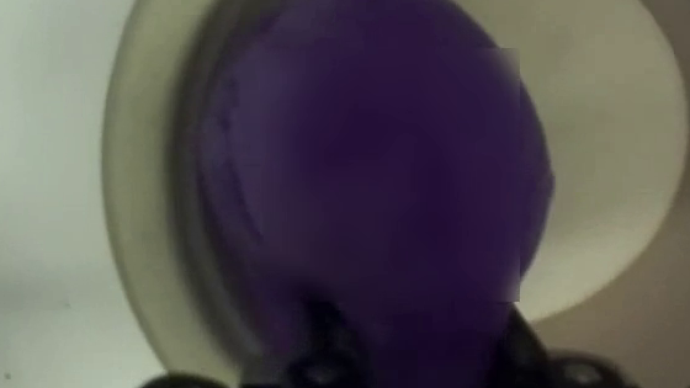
The camera sees the point at <205, 217> at a depth of 17.2 cm.
The camera depth at the point at <190, 281> is 17.8 cm.
The distance of the point at <190, 281> from the point at <335, 85> is about 5.6 cm.
The direct distance between the point at <205, 217> and the point at <344, 302> works out to 4.1 cm.
The point at <388, 150> sits 14.2 cm from the camera.
Of the point at <626, 347> and the point at <335, 85>, the shallower in depth is the point at <335, 85>.
